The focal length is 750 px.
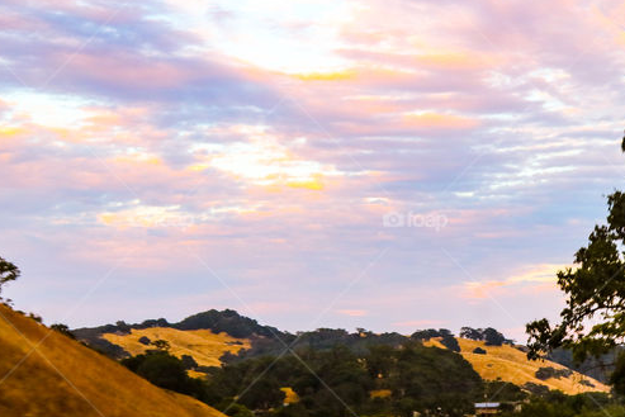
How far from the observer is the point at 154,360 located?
70257 millimetres

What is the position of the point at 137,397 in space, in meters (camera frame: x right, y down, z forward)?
(-11.09, 12.16, 49.05)

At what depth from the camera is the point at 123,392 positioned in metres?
47.2

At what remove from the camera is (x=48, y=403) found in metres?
34.9

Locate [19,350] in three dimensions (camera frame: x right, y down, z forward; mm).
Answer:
(-14056, 6940, 37809)

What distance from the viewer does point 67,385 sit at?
3857 centimetres

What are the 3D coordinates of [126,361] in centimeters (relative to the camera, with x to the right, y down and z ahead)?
(-1757, 1471, 7327)

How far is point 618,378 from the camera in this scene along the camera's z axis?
2278 centimetres

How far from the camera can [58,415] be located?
3478 centimetres

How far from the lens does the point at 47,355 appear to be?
41175 mm

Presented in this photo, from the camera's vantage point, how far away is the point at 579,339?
2539 centimetres

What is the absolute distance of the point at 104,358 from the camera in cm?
5527
